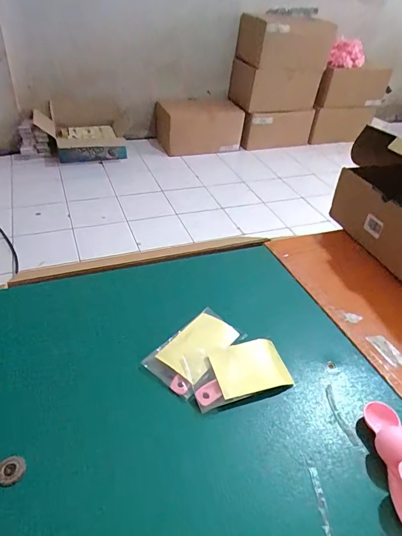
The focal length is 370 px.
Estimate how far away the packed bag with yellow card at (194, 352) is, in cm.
45.9
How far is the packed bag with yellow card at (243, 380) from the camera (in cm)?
43.1
